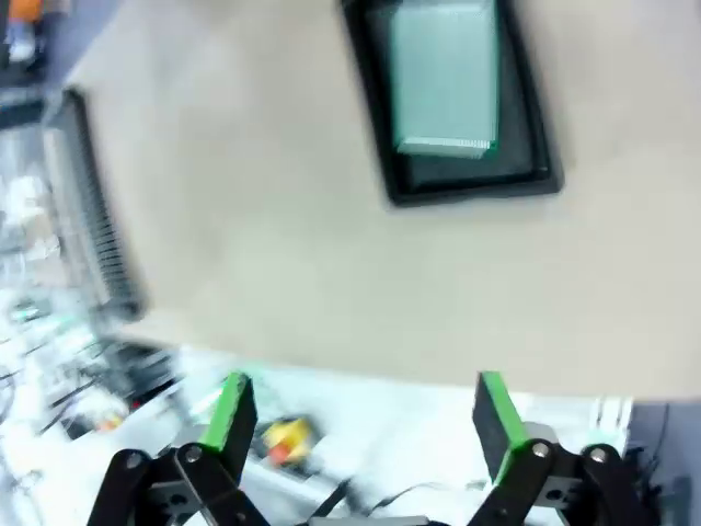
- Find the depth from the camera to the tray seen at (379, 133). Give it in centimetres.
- Depth: 30.0 centimetres.
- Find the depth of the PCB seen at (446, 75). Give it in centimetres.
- Depth: 26.8 centimetres.
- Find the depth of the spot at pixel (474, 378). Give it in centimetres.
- Depth: 36.7 centimetres.
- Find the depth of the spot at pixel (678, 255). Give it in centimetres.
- Depth: 22.4 centimetres.
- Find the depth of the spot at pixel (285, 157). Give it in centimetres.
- Depth: 39.3 centimetres.
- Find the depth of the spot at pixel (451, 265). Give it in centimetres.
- Depth: 33.7 centimetres.
